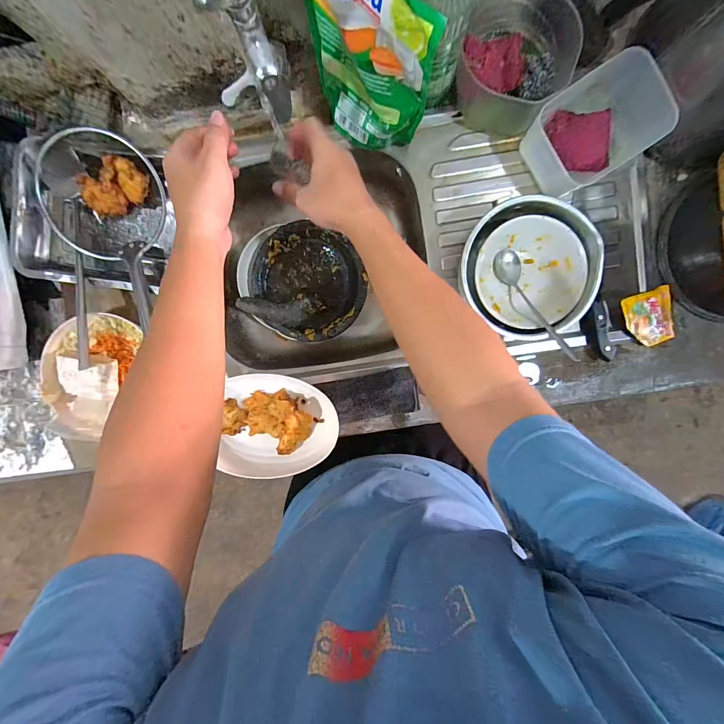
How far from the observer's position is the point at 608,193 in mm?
532

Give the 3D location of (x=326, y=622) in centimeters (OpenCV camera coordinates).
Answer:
(-2.1, 15.0, 19.5)

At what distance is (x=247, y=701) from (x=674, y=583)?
0.215 m

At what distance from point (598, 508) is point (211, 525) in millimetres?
1608

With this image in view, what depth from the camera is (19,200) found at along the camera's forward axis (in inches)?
20.64

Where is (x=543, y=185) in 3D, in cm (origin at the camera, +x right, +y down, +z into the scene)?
(27.2, -26.5, 50.6)

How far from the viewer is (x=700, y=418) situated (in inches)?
52.34

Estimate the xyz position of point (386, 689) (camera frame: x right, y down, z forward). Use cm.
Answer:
(1.2, 15.5, 15.9)

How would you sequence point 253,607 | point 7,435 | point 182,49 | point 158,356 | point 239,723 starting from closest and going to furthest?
point 239,723 → point 253,607 → point 158,356 → point 182,49 → point 7,435

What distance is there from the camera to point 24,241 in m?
0.528

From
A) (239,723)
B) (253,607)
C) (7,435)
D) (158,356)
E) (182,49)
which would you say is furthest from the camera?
(7,435)

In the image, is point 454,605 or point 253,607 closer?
point 454,605

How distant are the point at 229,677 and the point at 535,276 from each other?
56.8cm

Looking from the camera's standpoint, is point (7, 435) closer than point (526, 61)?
No

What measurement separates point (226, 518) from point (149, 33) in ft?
5.022

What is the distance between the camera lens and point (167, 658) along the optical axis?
207 millimetres

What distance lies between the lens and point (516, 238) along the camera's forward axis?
1.679ft

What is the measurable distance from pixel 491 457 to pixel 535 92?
524mm

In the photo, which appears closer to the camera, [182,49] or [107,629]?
[107,629]

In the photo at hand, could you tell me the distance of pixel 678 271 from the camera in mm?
521

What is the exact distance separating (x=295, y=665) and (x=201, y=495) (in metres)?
0.162

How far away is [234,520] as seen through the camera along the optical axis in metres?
1.441

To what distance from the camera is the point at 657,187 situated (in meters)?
0.513
